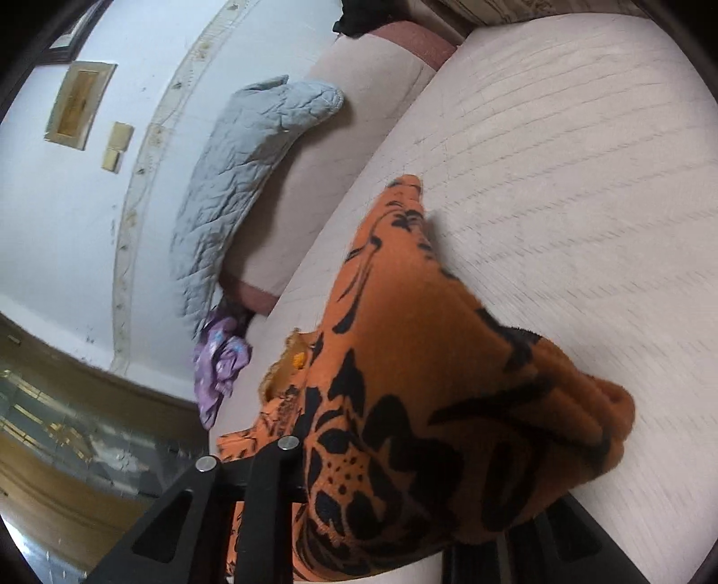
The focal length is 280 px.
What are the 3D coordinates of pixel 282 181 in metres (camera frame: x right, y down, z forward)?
(-0.162, -0.270, 0.488)

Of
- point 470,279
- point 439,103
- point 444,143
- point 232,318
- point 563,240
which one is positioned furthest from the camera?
point 232,318

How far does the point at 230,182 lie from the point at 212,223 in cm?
9.0

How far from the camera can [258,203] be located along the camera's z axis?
507 millimetres

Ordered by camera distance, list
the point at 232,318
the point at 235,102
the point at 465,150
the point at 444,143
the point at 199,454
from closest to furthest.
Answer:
the point at 465,150 < the point at 444,143 < the point at 235,102 < the point at 232,318 < the point at 199,454

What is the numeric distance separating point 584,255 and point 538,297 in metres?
0.04

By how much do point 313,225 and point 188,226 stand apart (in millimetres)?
289

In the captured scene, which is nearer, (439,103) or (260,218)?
(439,103)

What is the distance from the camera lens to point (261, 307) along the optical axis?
65.8 cm

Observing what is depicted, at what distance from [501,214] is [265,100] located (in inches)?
19.05

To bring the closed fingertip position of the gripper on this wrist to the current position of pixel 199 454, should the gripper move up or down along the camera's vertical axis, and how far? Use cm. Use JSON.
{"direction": "down", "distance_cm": 62.9}

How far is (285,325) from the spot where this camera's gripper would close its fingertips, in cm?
40.5

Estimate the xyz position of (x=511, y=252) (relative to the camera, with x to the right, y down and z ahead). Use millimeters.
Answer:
(109, -47, 179)

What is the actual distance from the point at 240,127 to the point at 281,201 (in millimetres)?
185

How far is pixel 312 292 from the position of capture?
45.7 centimetres

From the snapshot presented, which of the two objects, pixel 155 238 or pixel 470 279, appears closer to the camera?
pixel 470 279

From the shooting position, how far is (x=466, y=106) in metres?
0.27

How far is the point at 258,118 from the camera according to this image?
381 mm

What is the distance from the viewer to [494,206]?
20.3 centimetres

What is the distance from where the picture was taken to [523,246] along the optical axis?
171 mm

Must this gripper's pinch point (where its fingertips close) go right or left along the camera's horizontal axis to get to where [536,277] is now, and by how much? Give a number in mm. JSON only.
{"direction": "right", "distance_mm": 115}

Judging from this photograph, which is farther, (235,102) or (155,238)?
(155,238)

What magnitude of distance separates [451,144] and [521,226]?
17.6 centimetres

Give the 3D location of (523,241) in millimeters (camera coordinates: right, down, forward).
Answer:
(117, -55, 172)

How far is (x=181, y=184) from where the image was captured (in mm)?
662

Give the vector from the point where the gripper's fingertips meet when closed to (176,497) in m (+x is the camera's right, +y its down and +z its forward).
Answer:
(-0.055, 0.016, -0.077)

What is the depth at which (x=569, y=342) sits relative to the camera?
12.6 centimetres
